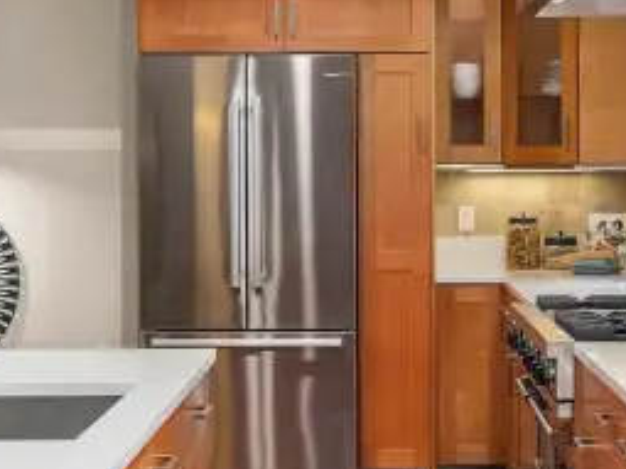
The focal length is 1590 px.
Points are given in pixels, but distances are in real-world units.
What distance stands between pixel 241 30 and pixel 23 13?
129cm

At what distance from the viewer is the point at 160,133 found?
6715 millimetres

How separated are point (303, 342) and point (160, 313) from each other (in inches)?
24.0

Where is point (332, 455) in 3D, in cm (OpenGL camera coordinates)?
(8, -93, -674)

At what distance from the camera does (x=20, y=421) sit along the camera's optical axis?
11.7 feet

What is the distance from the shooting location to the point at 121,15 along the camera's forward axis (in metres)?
7.42

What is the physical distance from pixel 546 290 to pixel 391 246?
913 mm

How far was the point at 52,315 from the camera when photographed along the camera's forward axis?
7.45m

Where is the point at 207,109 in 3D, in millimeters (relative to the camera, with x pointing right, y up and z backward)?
(-445, 528, -6703)

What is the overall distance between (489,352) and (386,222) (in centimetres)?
73

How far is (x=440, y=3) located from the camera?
7113mm

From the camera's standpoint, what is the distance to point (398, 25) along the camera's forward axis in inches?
265

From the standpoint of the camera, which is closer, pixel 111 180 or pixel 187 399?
pixel 187 399

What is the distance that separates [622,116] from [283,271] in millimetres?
1667

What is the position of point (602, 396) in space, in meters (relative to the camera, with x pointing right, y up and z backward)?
(0.69, -0.39, -3.80)

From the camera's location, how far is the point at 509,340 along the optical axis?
6.29m

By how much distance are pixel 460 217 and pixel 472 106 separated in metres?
0.57

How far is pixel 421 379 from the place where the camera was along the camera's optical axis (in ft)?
22.4

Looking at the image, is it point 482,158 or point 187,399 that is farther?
point 482,158

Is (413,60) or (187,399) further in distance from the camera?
(413,60)

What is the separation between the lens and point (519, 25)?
23.1ft
